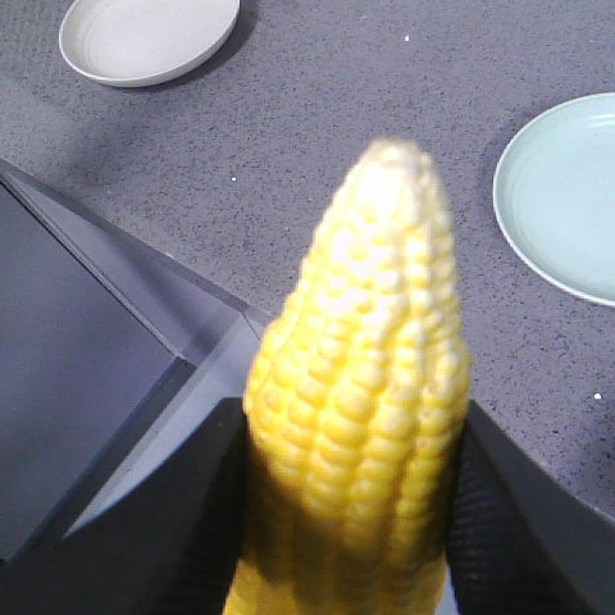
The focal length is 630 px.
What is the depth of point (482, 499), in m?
0.091
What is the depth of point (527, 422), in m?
0.423
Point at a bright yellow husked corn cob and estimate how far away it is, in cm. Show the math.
Pixel: (360, 374)
Opposite edges: (251, 371), (468, 392)
Apparent size = √((468 − 251)² + (392 − 371)²) = 218 px
Real size ≈ 3.7 cm
Distance from the camera = focal length × real size ÷ apparent size = 630 × 3.7 ÷ 218 = 10.7 cm
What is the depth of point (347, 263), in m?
0.098
